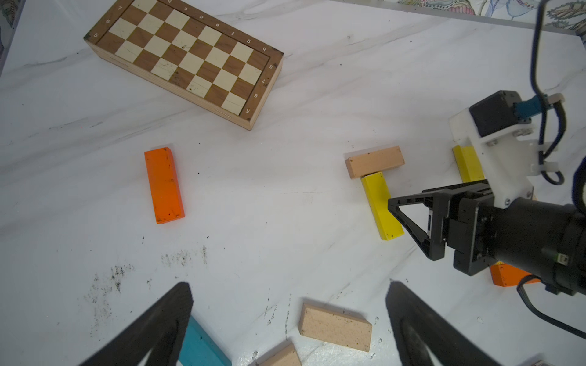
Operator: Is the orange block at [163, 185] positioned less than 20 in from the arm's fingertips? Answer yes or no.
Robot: yes
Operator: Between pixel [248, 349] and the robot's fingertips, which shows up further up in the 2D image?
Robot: the robot's fingertips
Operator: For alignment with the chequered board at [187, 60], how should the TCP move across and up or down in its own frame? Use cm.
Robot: left 14.2 cm, then up 9.6 cm
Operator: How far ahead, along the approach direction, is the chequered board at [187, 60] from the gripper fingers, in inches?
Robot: roughly 10.3 in
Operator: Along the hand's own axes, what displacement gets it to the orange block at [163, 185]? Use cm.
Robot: left 16.0 cm, then down 3.7 cm, then forward 16.5 cm
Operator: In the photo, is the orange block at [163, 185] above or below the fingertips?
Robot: above
